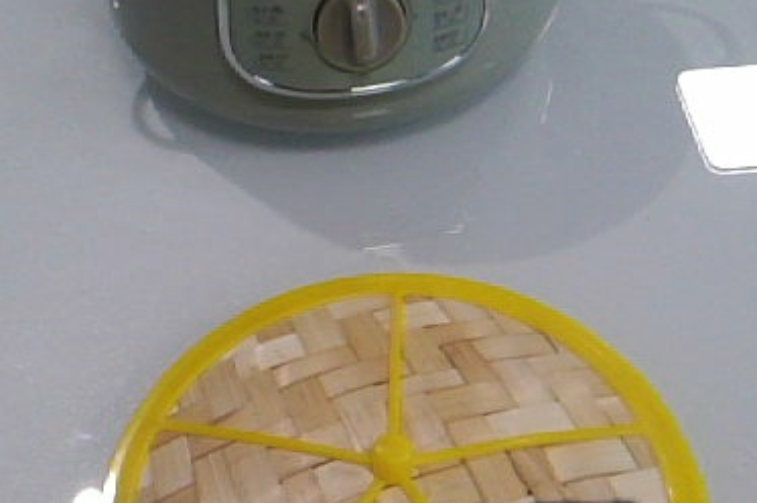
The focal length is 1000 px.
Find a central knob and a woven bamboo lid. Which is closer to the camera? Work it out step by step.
Central knob: at (362, 25), depth ≈ 43.3 cm
Woven bamboo lid: at (346, 455), depth ≈ 36.2 cm
Depths: 36.2 < 43.3
Closer: woven bamboo lid
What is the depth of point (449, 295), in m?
0.425
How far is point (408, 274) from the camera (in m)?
0.435
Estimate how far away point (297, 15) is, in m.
0.433
